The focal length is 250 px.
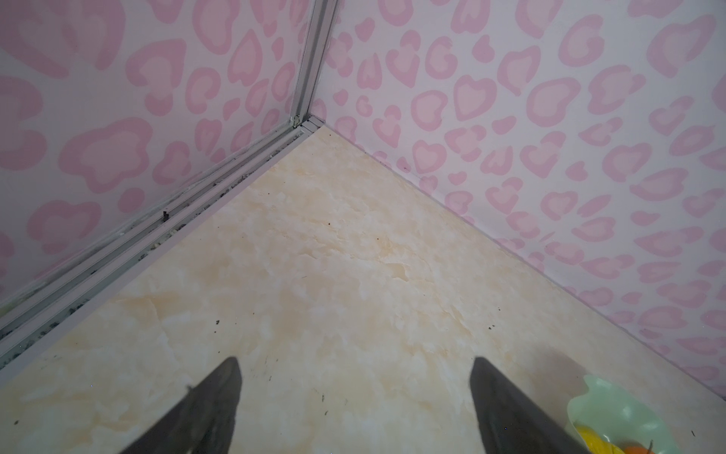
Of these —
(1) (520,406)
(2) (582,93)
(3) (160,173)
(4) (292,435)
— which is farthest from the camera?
(2) (582,93)

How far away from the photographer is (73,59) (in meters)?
0.206

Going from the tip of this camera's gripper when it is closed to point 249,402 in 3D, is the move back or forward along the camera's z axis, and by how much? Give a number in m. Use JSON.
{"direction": "forward", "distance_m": 0.150}

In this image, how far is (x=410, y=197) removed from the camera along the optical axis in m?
0.537

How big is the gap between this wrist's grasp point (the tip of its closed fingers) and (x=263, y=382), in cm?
21.1

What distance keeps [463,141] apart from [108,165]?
1.790 ft

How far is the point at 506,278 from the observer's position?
0.507m

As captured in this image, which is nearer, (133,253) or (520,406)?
(520,406)

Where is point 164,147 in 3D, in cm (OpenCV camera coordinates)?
(-24.7, -9.5, 32.9)

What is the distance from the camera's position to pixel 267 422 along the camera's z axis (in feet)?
0.792

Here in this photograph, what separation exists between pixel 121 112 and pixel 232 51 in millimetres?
158

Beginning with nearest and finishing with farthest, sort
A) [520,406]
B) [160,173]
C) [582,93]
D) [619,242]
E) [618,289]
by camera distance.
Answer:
1. [520,406]
2. [160,173]
3. [582,93]
4. [619,242]
5. [618,289]

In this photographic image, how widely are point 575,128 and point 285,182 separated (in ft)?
1.630

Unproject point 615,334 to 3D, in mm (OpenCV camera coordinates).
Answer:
(561, 216, 544)

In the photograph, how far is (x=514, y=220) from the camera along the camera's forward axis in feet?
1.832

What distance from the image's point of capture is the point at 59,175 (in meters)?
0.241

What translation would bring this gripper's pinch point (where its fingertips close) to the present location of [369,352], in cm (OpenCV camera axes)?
(2.0, 9.7, 22.4)

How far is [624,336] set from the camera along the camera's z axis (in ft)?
1.814

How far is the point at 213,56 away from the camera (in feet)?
1.057

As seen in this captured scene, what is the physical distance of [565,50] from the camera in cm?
38.2

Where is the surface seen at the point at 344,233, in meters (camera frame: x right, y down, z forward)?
(-0.017, 0.011, 0.410)

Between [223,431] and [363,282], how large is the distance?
294 millimetres

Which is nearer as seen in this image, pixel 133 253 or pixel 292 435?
pixel 292 435

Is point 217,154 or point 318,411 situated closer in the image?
point 318,411

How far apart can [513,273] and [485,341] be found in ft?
0.639

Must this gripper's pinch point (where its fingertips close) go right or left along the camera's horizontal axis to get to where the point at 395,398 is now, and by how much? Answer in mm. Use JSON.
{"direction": "right", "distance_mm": 49}

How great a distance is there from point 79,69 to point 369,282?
14.29 inches
